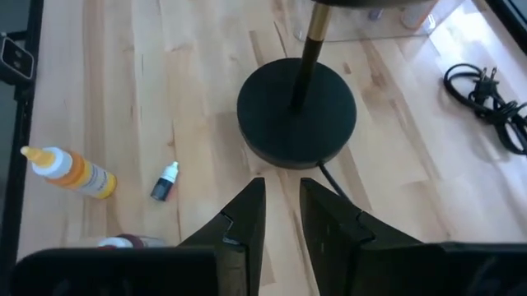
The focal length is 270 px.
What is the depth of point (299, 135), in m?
0.324
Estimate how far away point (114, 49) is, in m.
0.404
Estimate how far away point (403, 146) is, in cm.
34.9
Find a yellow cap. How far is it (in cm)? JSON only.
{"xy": [43, 157], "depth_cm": 23.1}
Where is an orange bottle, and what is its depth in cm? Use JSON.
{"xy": [62, 167], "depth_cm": 24.3}
